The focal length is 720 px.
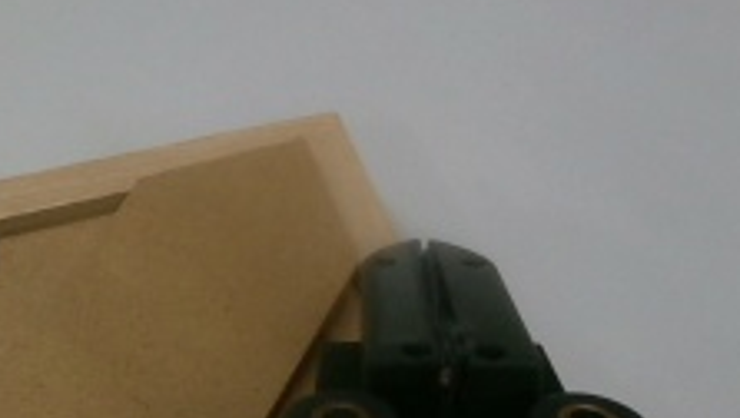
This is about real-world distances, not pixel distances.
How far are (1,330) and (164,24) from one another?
0.096 m

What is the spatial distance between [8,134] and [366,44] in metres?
0.095

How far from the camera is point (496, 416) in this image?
7.5 cm

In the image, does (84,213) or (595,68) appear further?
(595,68)

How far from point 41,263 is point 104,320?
2.2 centimetres

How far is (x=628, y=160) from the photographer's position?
7.47 inches

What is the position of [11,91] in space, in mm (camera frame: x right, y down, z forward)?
(-89, -29, 178)

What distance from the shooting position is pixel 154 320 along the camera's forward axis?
141 mm

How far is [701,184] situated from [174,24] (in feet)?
0.477

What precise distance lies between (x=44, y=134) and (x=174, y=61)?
0.039 meters

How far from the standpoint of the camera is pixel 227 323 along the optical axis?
140 mm

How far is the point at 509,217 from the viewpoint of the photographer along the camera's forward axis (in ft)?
0.571

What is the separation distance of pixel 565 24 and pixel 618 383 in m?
0.114

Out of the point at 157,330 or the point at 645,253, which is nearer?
the point at 157,330

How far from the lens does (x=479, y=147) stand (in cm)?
18.6

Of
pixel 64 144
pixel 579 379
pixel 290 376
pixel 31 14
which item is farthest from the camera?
pixel 31 14

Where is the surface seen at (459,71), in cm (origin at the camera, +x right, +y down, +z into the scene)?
(2.4, -3.7, 20.2)

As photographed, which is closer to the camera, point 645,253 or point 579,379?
point 579,379

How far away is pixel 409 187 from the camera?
0.176 m

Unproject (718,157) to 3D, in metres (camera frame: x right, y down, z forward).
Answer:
(0.092, -0.013, 0.195)

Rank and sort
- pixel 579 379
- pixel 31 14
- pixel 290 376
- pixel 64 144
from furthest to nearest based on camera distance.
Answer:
pixel 31 14
pixel 64 144
pixel 579 379
pixel 290 376

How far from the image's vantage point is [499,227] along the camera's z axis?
0.564ft

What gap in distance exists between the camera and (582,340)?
0.156 meters
